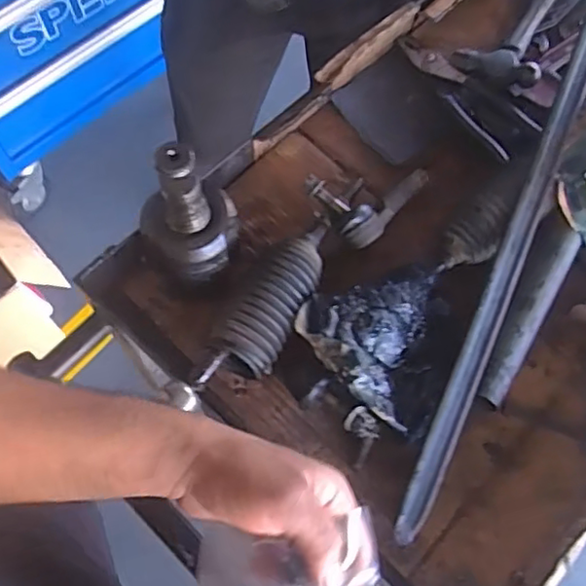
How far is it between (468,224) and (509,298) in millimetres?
80

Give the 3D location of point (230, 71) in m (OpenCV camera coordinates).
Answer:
(-0.093, -0.329, 0.918)

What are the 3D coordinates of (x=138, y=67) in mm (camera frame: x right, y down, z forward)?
(-373, -544, 1496)

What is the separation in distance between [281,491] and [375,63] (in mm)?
544

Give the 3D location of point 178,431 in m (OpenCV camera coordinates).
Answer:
(-0.065, 0.079, 0.349)

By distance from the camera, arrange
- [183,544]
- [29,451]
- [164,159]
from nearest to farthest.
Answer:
[29,451] → [164,159] → [183,544]

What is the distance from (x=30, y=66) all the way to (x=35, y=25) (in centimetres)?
8.7

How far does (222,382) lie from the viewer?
1.811ft

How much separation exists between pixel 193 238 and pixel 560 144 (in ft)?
1.21

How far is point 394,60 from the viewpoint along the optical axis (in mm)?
707

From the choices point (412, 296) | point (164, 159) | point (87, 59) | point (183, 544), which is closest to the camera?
point (164, 159)

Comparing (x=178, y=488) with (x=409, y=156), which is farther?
(x=409, y=156)

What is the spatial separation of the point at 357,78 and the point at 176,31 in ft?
1.03

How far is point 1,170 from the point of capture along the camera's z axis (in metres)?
1.38

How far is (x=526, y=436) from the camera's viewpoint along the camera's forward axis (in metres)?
0.55

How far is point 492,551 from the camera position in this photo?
51.0 centimetres

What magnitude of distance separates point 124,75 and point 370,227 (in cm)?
109.9

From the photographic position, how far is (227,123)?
1.00 m

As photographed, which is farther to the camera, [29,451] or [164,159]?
[164,159]

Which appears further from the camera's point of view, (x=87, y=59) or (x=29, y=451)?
(x=87, y=59)

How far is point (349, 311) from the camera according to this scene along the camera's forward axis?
544 millimetres

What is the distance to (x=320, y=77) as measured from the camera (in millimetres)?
653

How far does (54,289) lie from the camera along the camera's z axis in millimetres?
1378
